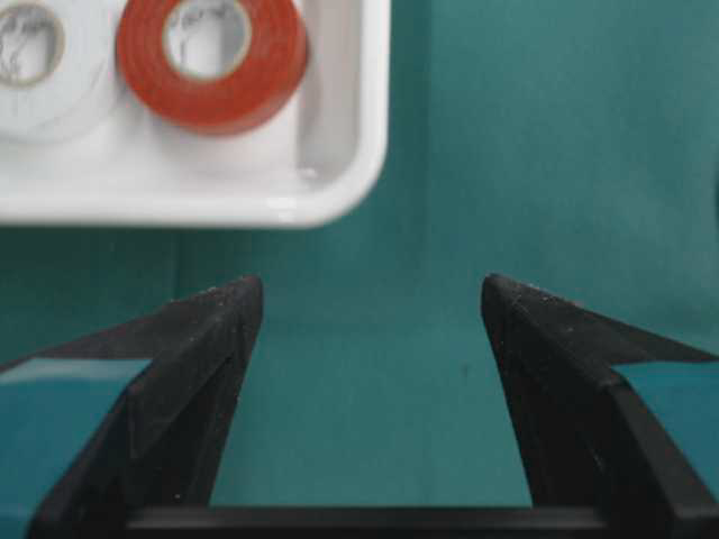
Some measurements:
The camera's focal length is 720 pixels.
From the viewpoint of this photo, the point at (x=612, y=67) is 28 centimetres away.
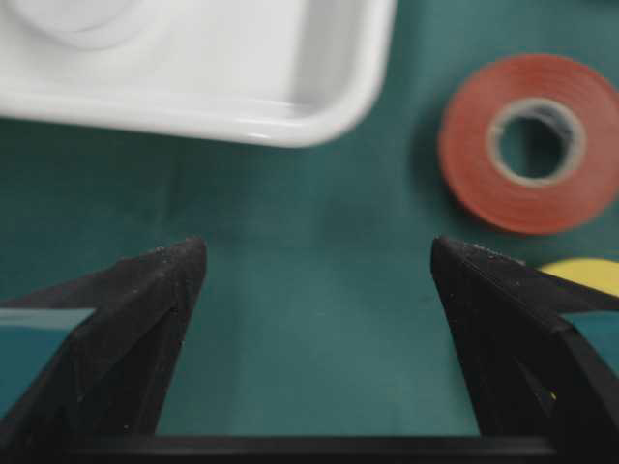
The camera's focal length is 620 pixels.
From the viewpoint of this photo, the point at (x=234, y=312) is 27 centimetres away.
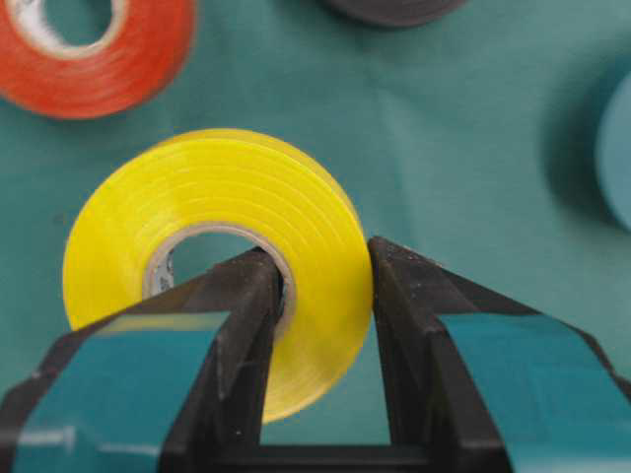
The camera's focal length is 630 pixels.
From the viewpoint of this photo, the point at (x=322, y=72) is 21 centimetres away.
